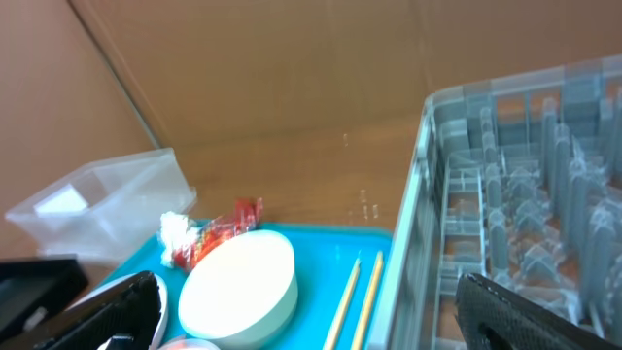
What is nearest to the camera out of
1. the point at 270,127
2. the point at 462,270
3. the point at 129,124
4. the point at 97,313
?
the point at 97,313

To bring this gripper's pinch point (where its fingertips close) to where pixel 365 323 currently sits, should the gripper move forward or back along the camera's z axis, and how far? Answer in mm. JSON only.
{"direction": "forward", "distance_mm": 173}

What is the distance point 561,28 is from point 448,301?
440 mm

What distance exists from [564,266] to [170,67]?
86.3cm

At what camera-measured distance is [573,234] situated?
0.800ft

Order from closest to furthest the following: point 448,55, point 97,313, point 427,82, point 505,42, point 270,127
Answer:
point 97,313 → point 505,42 → point 448,55 → point 427,82 → point 270,127

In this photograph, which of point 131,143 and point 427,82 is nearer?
point 427,82

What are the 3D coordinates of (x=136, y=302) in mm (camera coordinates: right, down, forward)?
(-45, 34, 83)

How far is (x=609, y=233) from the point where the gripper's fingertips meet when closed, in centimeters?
19.3

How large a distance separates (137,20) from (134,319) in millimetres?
882

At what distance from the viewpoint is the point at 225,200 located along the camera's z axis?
56.2 centimetres

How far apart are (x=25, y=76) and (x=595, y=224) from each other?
1.092 m

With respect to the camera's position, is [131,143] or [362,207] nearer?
[362,207]

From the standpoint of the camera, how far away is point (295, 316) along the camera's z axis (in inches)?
11.82

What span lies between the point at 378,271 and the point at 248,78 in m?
0.559

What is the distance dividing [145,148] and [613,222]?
1134mm

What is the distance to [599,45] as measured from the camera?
0.441m

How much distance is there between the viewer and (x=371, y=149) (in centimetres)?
54.2

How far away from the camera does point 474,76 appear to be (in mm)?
528

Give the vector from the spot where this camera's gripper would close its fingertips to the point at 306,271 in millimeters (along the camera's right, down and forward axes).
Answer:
(-2, 73, 253)

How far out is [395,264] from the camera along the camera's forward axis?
189 mm

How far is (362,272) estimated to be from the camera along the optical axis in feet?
1.049

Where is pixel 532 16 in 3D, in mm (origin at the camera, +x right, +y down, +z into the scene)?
(324, -228, 451)

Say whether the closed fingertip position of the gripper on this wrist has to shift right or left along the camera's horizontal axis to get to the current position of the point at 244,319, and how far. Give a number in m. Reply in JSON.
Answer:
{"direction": "left", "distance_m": 0.055}

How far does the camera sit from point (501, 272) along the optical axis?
22.4cm

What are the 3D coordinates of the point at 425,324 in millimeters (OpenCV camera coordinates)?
(80, 103, 214)
